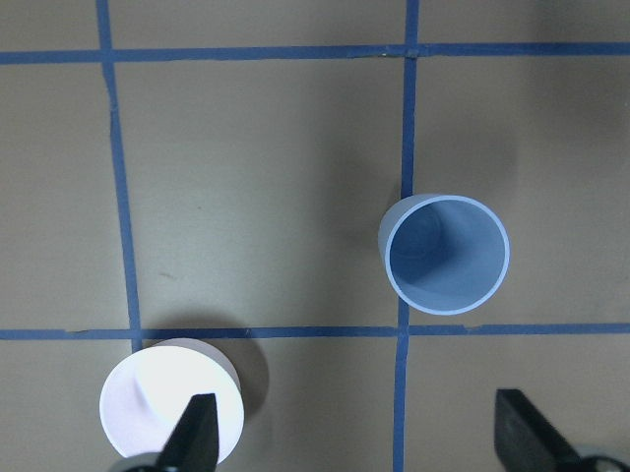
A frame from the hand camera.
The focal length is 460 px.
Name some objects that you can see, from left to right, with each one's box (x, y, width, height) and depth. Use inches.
- white cup: [99, 338, 145, 125], 16.5 in
- blue cup: [378, 195, 132, 121], 14.7 in

